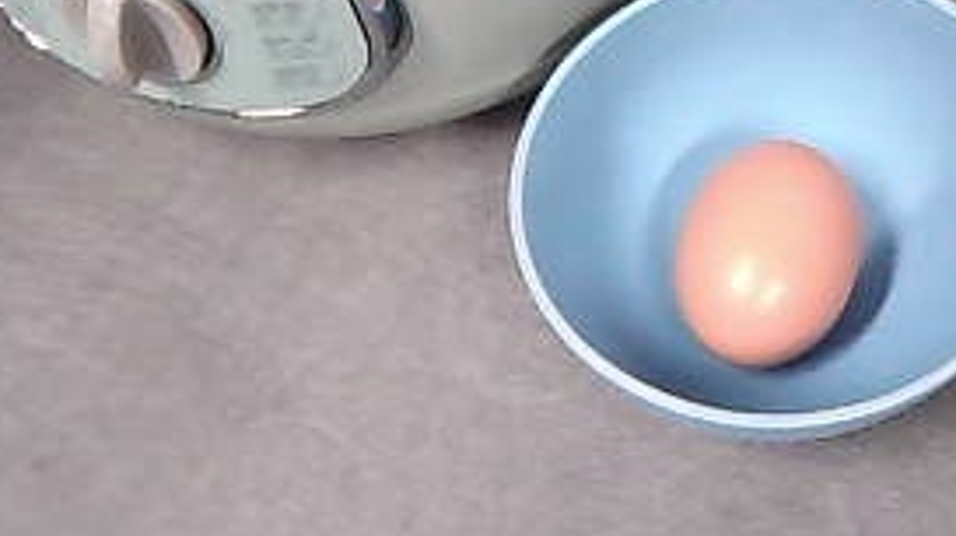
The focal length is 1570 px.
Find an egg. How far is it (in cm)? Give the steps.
Pixel: (768, 250)
Endpoints: (719, 351), (819, 150)
Apparent size = sqrt((819 - 719)^2 + (351 - 150)^2) = 225 px
Actual size ≈ 5.4 cm
Distance = focal length * actual size / apparent size = 1570 * 5.4 / 225 = 37.7 cm
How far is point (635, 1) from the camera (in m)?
0.409
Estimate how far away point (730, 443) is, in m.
0.398
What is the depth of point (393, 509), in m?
0.412
